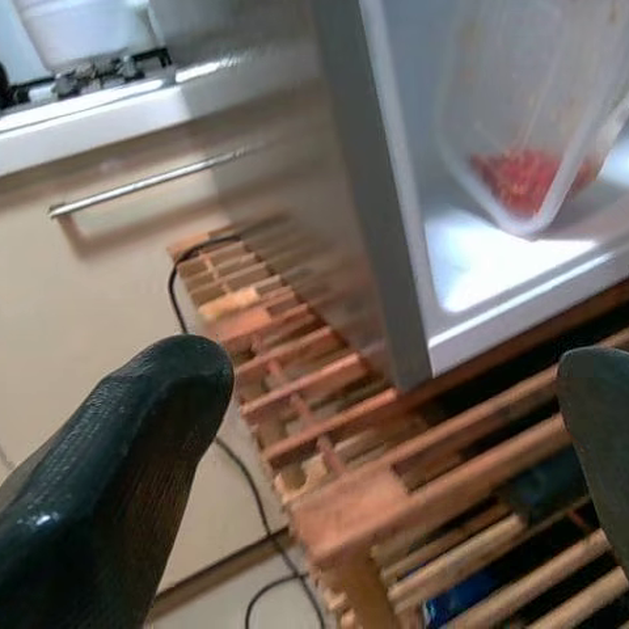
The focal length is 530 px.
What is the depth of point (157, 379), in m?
0.074
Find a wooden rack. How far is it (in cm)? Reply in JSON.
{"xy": [381, 478], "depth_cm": 25.8}
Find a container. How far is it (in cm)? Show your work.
Position in the image: (72, 33)
Opposite edges: (30, 36), (130, 36)
Apparent size = 130 - 30 = 100 px
True size ≈ 14.8 cm
Depth = focal length * true size / apparent size = 530 * 14.8 / 100 = 78.4 cm
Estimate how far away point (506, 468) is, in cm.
26.0
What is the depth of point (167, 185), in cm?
61.8
